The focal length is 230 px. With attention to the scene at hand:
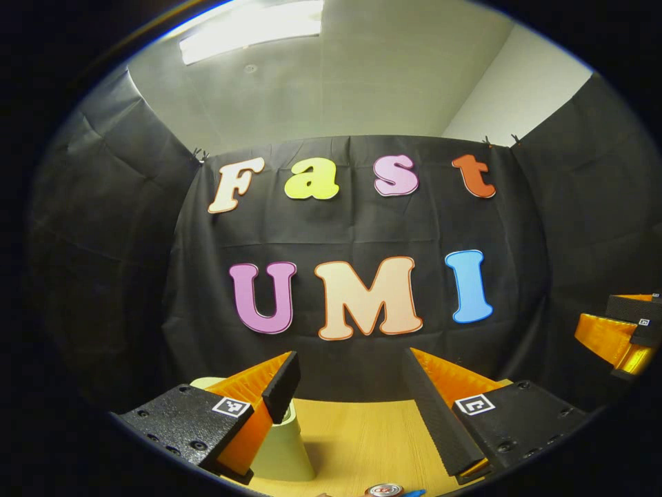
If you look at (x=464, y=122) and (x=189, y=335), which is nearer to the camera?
(x=189, y=335)

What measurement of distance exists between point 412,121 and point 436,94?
0.496m

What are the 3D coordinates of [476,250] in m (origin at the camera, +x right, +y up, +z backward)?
(0.512, -0.005, -0.657)

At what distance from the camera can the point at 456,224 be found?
0.708m

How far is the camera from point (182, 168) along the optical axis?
33.16 inches

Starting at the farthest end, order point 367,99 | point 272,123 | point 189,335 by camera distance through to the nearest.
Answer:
point 272,123
point 367,99
point 189,335

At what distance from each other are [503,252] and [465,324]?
0.337m

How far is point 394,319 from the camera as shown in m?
0.648

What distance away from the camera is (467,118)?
136.9 cm

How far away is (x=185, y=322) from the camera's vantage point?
2.443 ft

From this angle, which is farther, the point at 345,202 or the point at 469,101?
the point at 469,101

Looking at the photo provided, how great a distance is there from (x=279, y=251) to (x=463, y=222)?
68.6 centimetres

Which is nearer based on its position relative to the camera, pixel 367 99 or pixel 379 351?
pixel 379 351

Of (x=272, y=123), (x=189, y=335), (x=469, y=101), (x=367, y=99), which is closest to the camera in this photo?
(x=189, y=335)

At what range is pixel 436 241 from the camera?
2.306ft

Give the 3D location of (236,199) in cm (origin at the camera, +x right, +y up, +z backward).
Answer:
(-41.3, 24.2, -87.9)

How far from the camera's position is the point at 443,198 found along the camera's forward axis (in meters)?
0.752

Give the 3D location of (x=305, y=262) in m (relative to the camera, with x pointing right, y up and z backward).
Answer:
(-0.089, -0.054, -0.747)

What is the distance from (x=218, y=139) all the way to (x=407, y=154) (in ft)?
8.036

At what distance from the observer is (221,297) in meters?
0.773

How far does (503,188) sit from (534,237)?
0.918ft

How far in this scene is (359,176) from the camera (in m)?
0.855

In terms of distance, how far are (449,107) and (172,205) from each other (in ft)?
8.338
